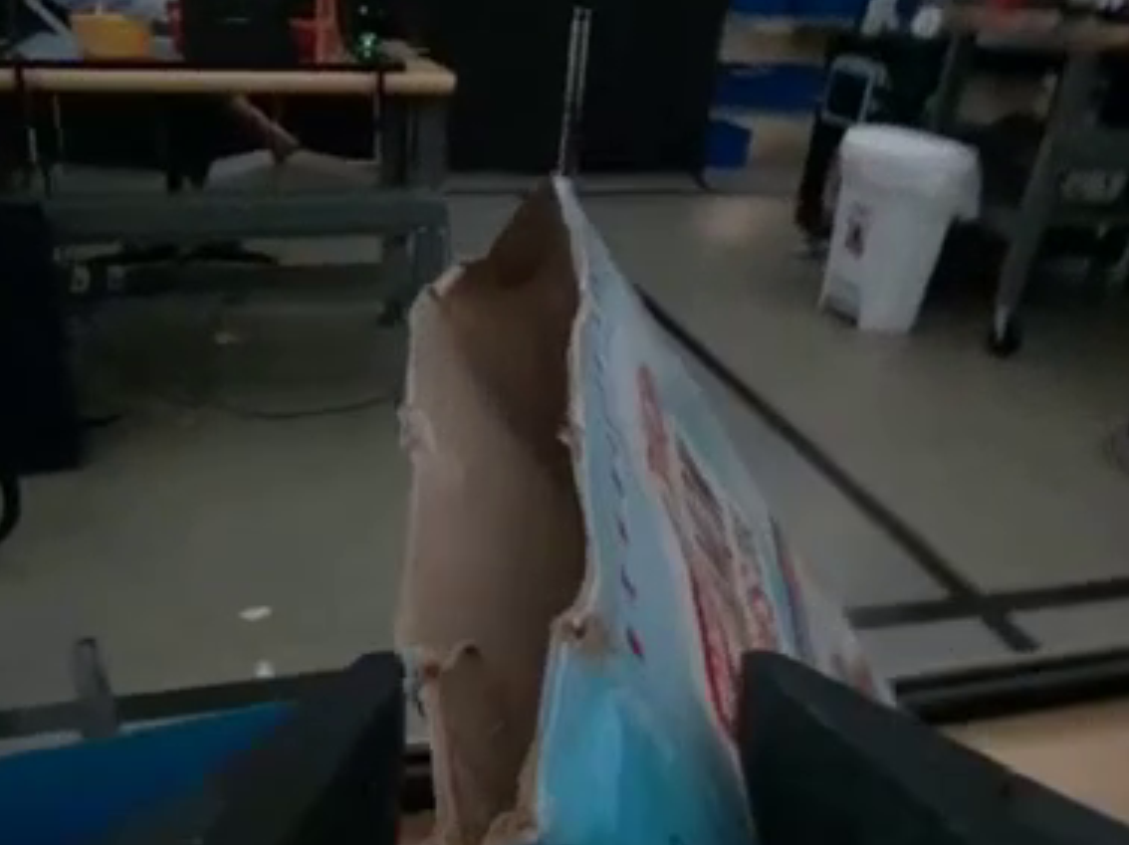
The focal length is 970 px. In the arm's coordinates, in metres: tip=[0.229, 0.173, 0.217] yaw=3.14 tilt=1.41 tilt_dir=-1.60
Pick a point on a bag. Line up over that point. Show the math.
Bag: at (577, 673)
Going straight down, the gripper lands at: (585, 699)
Error right in the picture ≈ -0.004 m
Error up in the picture ≈ -0.014 m, after correcting for the viewing angle (in raw pixels, the point is above the landing spot)
Picture right, in the arm's axes = (cos(yaw), sin(yaw)) = (cos(3.14), sin(3.14)) = (-1.000, 0.002)
Picture up, in the arm's axes = (-sin(yaw), cos(yaw)) = (-0.002, -1.000)
Move = error right * picture right + error up * picture up = -0.004 * (-1.000, 0.002) + (-0.014) * (-0.002, -1.000) = (0.004, 0.014) m
Target = tip + move = (0.229, 0.173) + (0.004, 0.014) = (0.233, 0.187) m
Length of the move = sqrt(0.004^2 + 0.014^2) = 0.015 m
Lined up before the move (within 0.02 m)? 0.015 < 0.02, so yes
